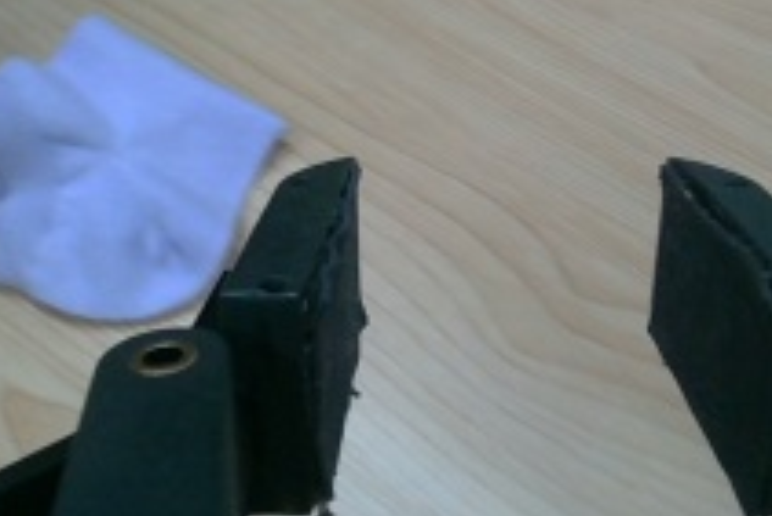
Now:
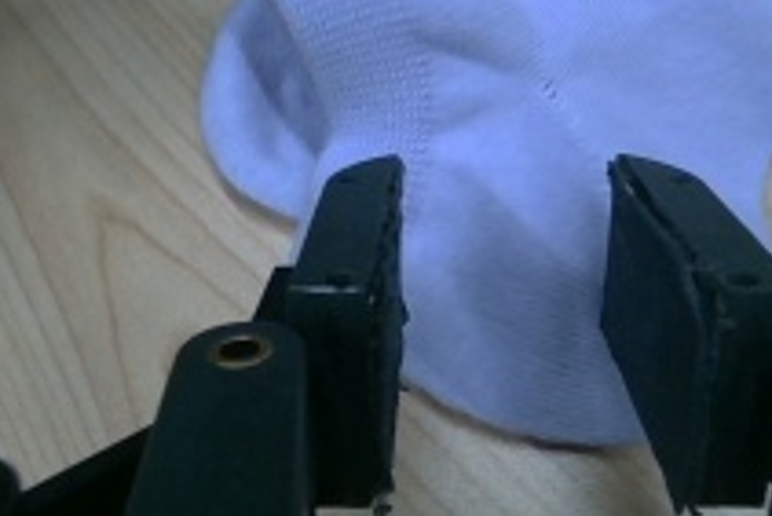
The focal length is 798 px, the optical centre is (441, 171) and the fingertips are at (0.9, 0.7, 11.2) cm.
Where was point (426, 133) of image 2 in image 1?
[57, 185]
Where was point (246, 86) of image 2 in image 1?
out of view
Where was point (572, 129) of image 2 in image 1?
[129, 176]
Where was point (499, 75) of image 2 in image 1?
[91, 152]
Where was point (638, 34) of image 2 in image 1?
[171, 127]
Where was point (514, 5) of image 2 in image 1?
[102, 119]
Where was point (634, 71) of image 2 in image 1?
[167, 144]
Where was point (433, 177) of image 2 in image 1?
[61, 206]
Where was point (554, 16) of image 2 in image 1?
[124, 122]
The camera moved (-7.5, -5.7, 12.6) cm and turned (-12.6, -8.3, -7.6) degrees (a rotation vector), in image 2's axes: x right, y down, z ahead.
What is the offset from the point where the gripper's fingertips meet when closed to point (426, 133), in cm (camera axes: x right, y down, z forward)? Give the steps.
Same point in image 1: (57, 185)
Lens distortion: small
Without the rotation = (57, 185) rotated by (12.6, 8.3, 7.6) degrees = (196, -31)
Disparity in x = 196 - 426 = -230 px
Pixels from centre = 196 - 441 = -245 px
Depth = (focal length * move right - pixels from centre * move ahead) / disparity = (798 * (-7.5) - (-245) * 12.6) / (-230) = (-5985 - (-3087)) / (-230) = -2898 / (-230) = 12.6 cm
Right of the camera = (x - centre x) * depth / focal length = (426 - 441) * 12.6 / 798 = -0.2 cm
Down from the camera = (y - centre y) * depth / focal length = (133 - 171) * 12.6 / 798 = -0.6 cm
From the fingertips = (right, down, depth) - fingertips = (-0.2, -0.6, 12.6) - (0.9, 0.7, 11.2) = (-1.1, -1.3, 1.4) cm
Between the fingers? no
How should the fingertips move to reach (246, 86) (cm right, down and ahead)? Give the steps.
Same point in image 1: out of view, so can't triangulate
Estimated depth: about 14.1 cm
Right of the camera = (x - centre x) * depth / focal length = (246 - 441) * 14.1 / 798 = -3.4 cm
Down from the camera = (y - centre y) * depth / focal length = (86 - 171) * 14.1 / 798 = -1.5 cm
From the fingertips = (right, down, depth) - fingertips = (-3.4, -1.5, 14.1) - (0.9, 0.7, 11.2) = (-4.3, -2.2, 2.9) cm
Between the fingers? no
